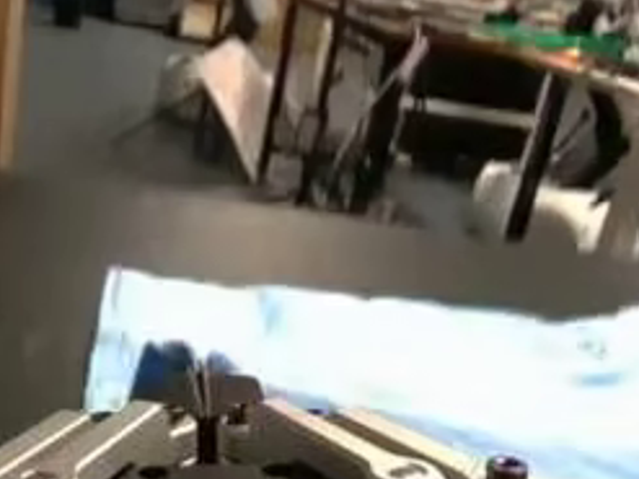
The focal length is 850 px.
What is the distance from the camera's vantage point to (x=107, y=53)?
4.779 m

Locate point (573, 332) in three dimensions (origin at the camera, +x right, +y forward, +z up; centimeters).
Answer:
(13.4, 49.8, -4.9)

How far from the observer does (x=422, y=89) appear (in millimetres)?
4092

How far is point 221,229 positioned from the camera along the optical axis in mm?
555

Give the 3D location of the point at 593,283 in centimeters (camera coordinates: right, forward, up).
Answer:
(18.0, 61.7, -2.8)

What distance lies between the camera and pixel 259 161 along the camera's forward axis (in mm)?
3213

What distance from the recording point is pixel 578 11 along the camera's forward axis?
2927 millimetres

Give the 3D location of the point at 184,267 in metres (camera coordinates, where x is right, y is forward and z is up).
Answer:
(-0.079, 0.487, -0.016)

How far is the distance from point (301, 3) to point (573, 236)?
1.141 meters

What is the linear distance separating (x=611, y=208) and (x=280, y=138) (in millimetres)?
1695

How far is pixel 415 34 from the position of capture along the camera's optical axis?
2206 mm

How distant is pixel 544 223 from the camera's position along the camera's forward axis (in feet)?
9.393

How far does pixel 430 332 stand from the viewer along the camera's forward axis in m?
0.448

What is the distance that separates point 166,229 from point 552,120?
82.67 inches

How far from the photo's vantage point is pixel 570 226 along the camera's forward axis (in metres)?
2.844
